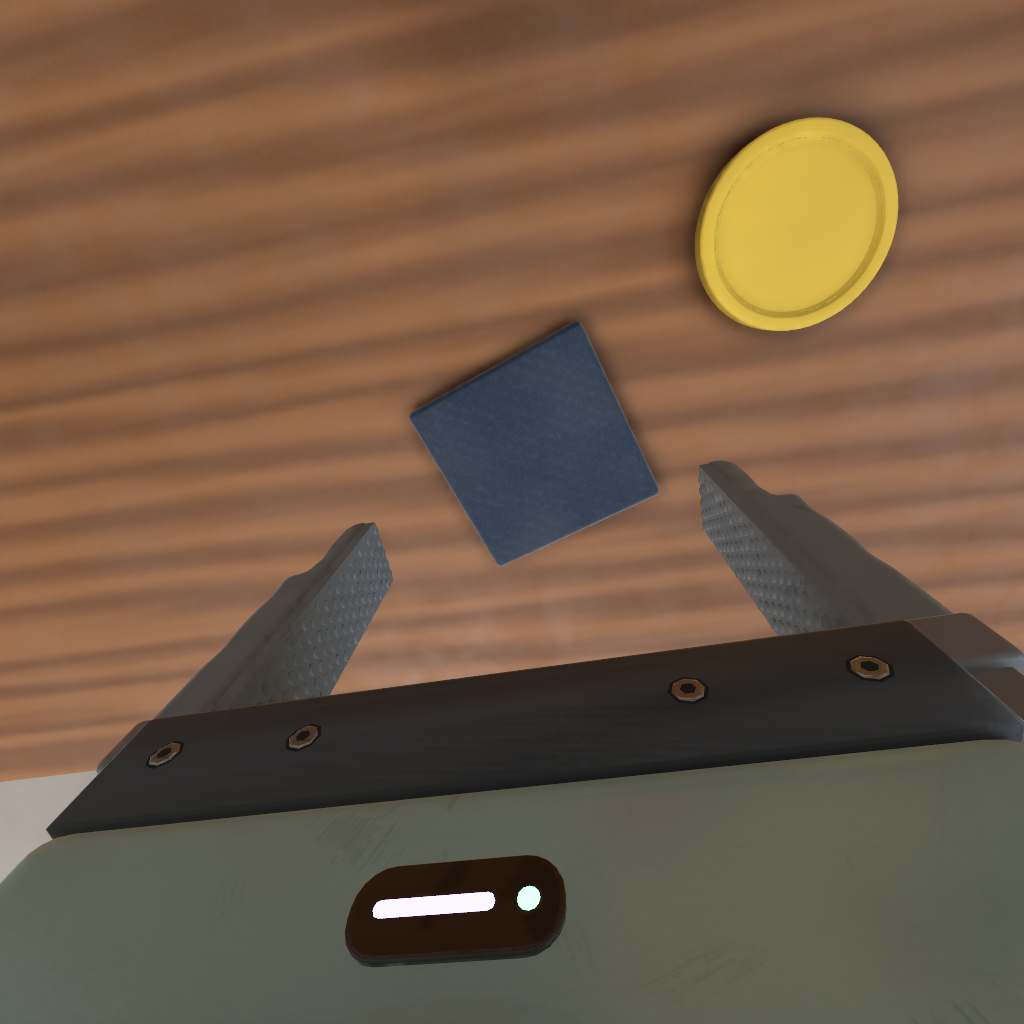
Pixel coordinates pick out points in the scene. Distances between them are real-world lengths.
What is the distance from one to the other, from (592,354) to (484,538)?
0.336 feet

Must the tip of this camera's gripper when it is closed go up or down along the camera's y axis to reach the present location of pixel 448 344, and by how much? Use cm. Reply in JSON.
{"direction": "up", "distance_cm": 8.1}

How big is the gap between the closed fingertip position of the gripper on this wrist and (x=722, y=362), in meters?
0.123

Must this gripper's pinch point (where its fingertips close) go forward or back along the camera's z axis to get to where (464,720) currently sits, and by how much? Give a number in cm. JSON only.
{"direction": "back", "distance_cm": 11.7}

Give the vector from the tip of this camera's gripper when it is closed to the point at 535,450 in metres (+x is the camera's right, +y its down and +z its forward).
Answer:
(0.002, -0.034, 0.066)

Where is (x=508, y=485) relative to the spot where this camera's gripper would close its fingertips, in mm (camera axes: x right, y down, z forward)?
(-10, -18, 73)

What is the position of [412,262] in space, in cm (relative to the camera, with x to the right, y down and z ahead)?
(-4.3, -10.8, 23.1)

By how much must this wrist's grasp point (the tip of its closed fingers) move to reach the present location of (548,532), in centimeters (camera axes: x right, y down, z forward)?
(1.0, 0.5, 8.1)

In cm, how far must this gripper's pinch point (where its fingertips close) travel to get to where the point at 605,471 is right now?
8.0

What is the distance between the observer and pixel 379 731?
0.069 meters

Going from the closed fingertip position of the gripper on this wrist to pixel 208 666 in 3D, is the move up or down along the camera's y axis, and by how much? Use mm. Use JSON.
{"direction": "down", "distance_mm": 29}

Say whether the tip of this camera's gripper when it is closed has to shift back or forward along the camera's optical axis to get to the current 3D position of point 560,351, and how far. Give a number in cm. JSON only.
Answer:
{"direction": "forward", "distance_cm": 4.9}

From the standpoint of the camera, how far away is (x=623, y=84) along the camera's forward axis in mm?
204

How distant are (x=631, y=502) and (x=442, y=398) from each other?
102mm

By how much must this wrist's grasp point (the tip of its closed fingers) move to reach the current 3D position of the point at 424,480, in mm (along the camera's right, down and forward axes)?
(-52, -21, 81)

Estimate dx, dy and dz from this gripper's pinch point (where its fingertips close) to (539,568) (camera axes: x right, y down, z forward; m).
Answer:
(0.006, 0.025, 0.095)

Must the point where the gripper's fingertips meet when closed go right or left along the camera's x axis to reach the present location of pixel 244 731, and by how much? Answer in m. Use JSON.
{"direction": "left", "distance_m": 0.046}

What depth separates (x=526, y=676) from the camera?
0.074 m

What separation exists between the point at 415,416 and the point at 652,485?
0.382 ft

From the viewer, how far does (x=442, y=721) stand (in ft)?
0.226
